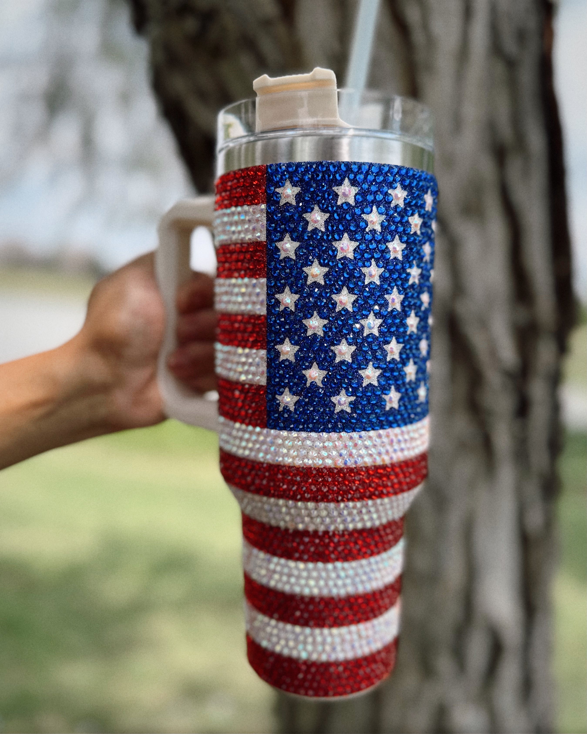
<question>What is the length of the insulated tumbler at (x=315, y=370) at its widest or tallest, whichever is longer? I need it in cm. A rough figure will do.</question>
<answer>27 cm</answer>
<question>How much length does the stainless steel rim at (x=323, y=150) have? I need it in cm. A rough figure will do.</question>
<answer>9 cm</answer>
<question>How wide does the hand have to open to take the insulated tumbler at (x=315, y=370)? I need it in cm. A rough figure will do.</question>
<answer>12 cm</answer>
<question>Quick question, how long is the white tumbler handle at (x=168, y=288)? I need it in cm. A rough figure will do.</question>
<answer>12 cm</answer>
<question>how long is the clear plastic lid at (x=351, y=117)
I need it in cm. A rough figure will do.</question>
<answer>10 cm</answer>
